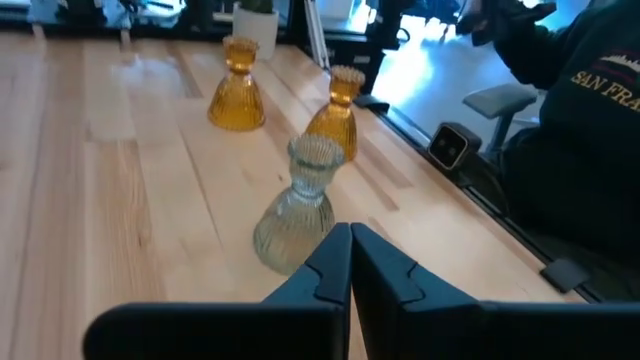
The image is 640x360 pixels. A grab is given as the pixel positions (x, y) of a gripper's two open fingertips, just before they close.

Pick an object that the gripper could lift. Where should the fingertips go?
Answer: [[267, 176], [351, 192]]

